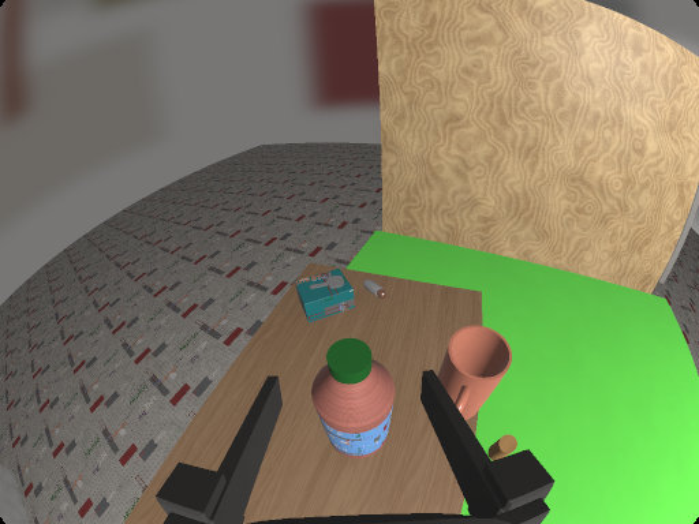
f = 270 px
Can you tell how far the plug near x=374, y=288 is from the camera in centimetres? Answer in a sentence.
The plug near x=374, y=288 lies at roughly 43.9 centimetres from the camera.
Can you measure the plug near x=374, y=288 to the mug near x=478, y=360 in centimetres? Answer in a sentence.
The actual distance between the plug near x=374, y=288 and the mug near x=478, y=360 is close to 21.1 centimetres.
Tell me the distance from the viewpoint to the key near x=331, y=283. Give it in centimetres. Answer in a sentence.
Along the camera's viewing axis, the key near x=331, y=283 is 41.3 centimetres out.
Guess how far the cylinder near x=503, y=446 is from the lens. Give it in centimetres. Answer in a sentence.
The picture puts the cylinder near x=503, y=446 at a depth of 19.6 centimetres.
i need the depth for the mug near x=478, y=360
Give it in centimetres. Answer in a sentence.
The distance from the camera to the mug near x=478, y=360 is 27.3 centimetres.
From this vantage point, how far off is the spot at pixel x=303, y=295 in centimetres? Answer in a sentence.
The spot at pixel x=303, y=295 lies at roughly 39.9 centimetres from the camera.
